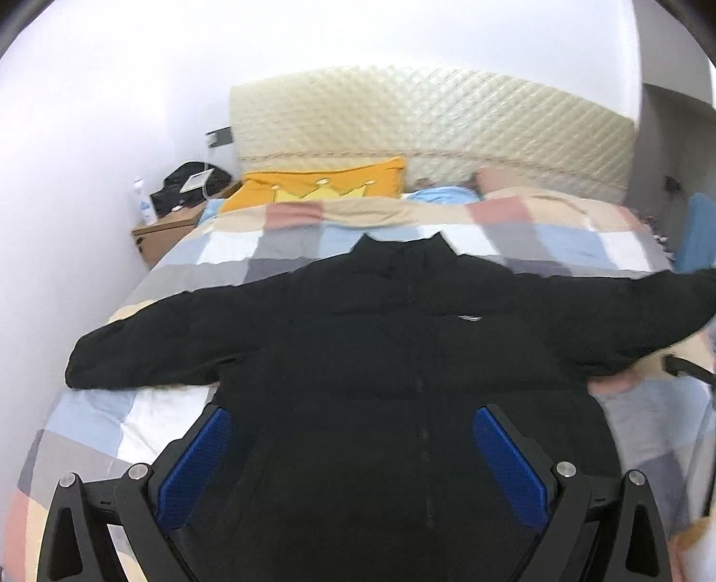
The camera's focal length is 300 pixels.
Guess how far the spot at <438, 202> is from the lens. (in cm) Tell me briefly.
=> The spot at <438, 202> is at a depth of 91.1 centimetres.
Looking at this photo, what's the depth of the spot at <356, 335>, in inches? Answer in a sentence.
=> Measured from the camera, the spot at <356, 335> is 17.9 inches away.
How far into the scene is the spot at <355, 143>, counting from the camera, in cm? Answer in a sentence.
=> The spot at <355, 143> lies at roughly 103.3 centimetres from the camera.
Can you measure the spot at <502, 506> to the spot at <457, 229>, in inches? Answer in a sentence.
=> As the crow flies, the spot at <502, 506> to the spot at <457, 229> is 27.4 inches.
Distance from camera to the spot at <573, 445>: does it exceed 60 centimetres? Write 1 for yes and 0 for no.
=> 0
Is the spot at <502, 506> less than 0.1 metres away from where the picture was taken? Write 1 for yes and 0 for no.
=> 0
